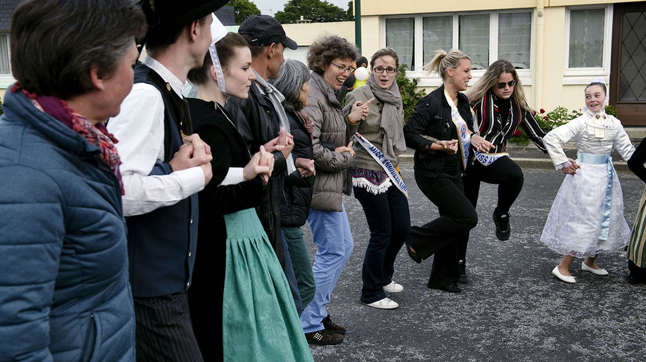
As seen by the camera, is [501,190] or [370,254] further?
[501,190]

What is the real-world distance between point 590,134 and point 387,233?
2.32 m

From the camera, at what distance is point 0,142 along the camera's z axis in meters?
1.37

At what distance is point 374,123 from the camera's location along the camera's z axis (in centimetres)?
518

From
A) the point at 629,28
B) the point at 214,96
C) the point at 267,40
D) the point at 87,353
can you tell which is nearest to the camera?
the point at 87,353

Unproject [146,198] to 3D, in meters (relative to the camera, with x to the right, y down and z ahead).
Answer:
(-0.55, 0.05, 1.92)

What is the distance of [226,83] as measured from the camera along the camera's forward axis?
2.76 m

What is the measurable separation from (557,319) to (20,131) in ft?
14.3

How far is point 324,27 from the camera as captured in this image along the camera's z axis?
2097 cm

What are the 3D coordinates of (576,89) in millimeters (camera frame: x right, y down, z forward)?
(6147, -2204, 14898)

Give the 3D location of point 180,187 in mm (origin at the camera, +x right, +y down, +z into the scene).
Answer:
(-463, 21, 1992)

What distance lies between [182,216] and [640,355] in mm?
3411

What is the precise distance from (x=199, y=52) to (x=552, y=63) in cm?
1423

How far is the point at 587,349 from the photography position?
422 cm

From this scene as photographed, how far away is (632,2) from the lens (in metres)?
14.2

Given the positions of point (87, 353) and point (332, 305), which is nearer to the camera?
point (87, 353)

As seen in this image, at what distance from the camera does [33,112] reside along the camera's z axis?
55.5 inches

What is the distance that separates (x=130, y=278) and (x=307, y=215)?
6.59ft

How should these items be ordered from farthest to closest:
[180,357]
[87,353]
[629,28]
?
[629,28] > [180,357] > [87,353]

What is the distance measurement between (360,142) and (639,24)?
1230cm

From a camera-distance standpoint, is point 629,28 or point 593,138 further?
point 629,28

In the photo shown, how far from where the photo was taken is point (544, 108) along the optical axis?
15023 millimetres

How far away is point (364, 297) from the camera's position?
515cm
